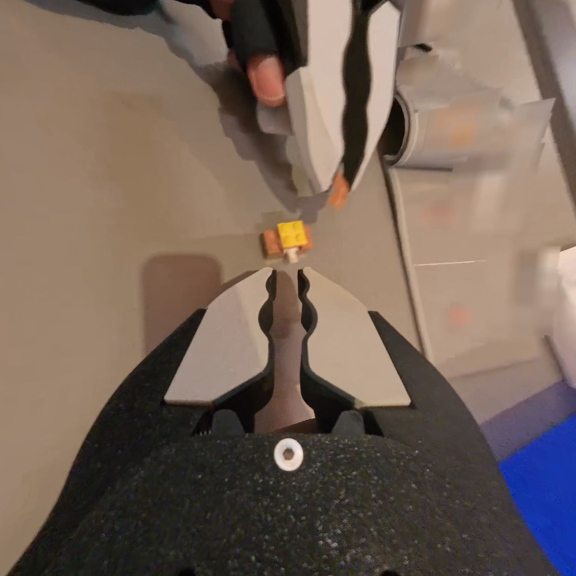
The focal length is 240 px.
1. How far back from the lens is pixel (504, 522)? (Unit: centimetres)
Pixel (504, 522) sits about 4.5 cm away.
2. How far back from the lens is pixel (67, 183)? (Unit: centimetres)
Pixel (67, 183) sits about 15.3 cm away.
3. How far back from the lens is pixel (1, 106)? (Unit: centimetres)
Pixel (1, 106) sits about 15.1 cm away.
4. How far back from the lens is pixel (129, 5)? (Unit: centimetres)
Pixel (129, 5) sits about 17.5 cm away.
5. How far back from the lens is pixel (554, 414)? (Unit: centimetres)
Pixel (554, 414) sits about 21.6 cm away.
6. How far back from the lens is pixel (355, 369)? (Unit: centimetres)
Pixel (355, 369) sits about 7.2 cm away.
